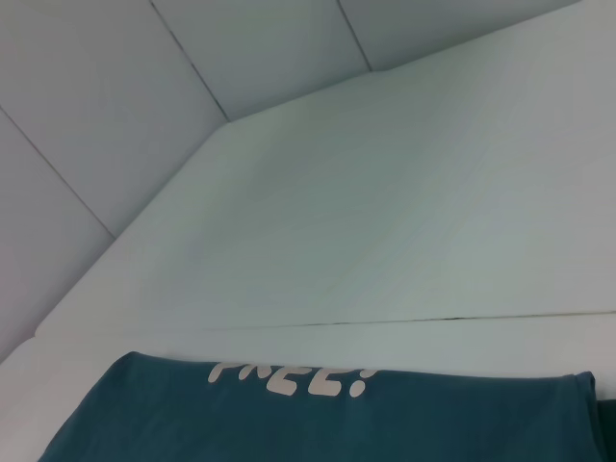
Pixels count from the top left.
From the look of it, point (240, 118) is 1.236 metres from the camera.
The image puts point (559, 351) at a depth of 0.384 metres.
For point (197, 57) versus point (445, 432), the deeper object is point (197, 57).
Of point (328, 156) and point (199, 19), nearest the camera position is point (328, 156).
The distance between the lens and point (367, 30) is 0.971 metres.
